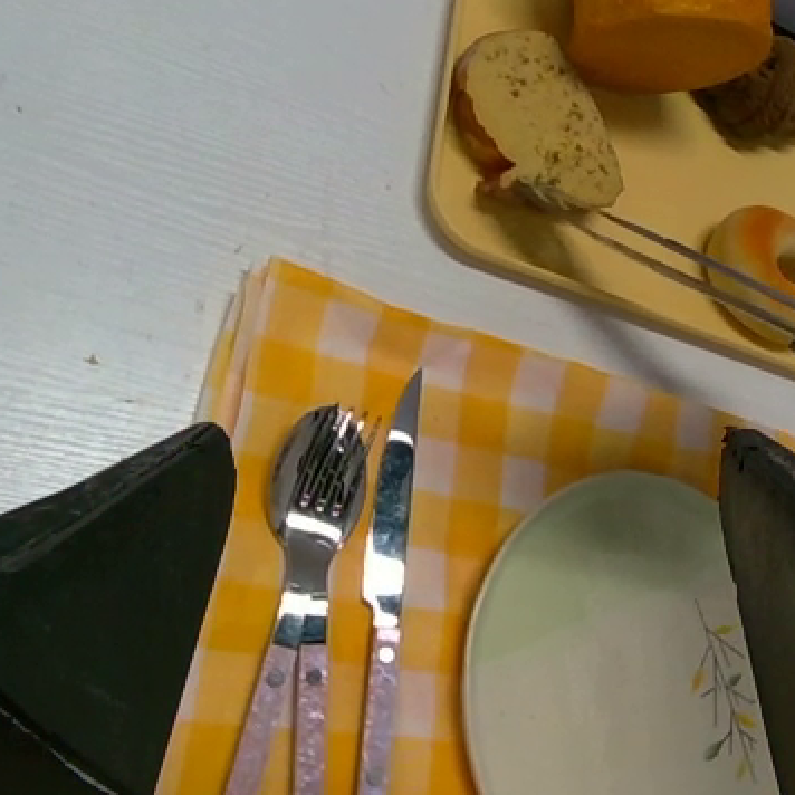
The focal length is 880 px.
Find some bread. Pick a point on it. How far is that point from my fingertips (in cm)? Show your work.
Where the fingertips would meet: pixel (471, 446), depth ≈ 14.9 cm
Bread: pixel (528, 117), depth ≈ 47.9 cm
Forward = object depth − fingertip depth = 47.9 − 14.9 = 33.0 cm
Right of the fingertips ≈ 1.9 cm
Down from the fingertips ≈ -14.3 cm
Total distance = √(forward² + right² + down²) = √(33.0² + 1.9² + (-14.3)²) = 36.0 cm
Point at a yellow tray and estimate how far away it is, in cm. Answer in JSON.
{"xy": [686, 177], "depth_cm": 56.7}
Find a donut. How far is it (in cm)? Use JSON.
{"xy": [755, 240], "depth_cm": 52.5}
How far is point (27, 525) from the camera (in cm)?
9.7
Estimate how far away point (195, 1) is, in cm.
42.9
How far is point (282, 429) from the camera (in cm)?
37.5
